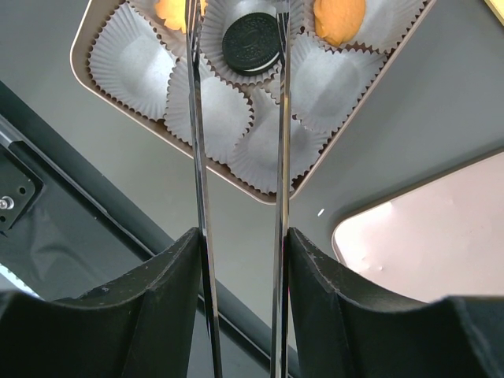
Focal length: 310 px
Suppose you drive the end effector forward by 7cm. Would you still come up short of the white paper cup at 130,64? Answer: yes
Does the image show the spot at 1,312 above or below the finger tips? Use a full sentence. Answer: The spot at 1,312 appears below the finger tips in the image.
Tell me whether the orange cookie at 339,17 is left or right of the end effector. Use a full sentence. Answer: With respect to the fingers, the orange cookie at 339,17 is located on the right.
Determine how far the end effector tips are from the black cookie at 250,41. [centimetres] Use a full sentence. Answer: The Euclidean distance from the gripper fingertips to the black cookie at 250,41 is 14.8cm.
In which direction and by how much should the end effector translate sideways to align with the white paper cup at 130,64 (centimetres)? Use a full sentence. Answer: The lateral shift required before the jaws line up with the white paper cup at 130,64 is 9.6cm to the left.
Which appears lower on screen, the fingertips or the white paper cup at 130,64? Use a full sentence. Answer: In the 2D image, the fingertips appear lower than the white paper cup at 130,64.
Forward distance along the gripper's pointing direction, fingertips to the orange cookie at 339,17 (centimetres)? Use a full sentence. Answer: Ignoring sideways offset, the orange cookie at 339,17 is ahead of the fingertips along the gripper's pointing direction by 14.7cm.
